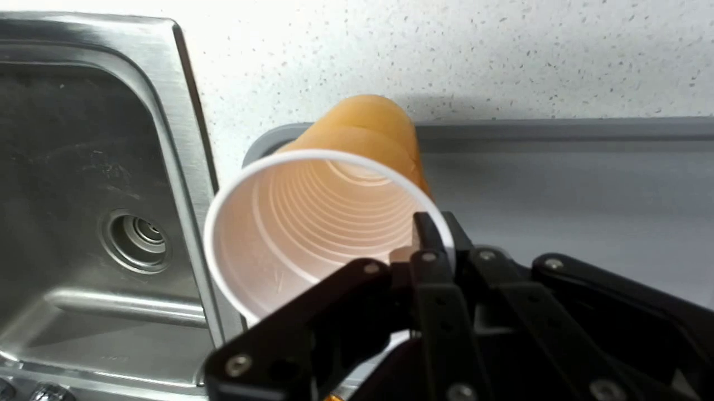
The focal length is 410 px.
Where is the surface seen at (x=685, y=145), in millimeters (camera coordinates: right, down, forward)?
(233, -39, 292)

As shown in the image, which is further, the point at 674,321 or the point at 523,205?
the point at 523,205

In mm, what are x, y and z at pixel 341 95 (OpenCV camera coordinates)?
(-14, -82, 317)

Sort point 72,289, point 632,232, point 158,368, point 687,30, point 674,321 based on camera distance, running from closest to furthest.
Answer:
point 674,321, point 687,30, point 632,232, point 158,368, point 72,289

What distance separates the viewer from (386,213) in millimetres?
226

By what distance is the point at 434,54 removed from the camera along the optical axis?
0.960 ft

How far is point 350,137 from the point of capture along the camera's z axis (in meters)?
0.14

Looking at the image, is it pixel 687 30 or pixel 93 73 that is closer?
pixel 687 30

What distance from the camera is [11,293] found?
0.59 m

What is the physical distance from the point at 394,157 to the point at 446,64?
182mm

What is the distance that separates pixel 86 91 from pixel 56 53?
0.275 feet

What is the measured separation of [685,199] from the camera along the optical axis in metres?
0.31

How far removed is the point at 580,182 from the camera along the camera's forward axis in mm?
318

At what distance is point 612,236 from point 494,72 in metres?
0.17

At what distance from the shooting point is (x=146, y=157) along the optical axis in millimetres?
458

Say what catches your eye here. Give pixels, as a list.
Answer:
- orange cup (371, 125)

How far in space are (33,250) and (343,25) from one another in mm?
575

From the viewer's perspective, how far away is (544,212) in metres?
0.34
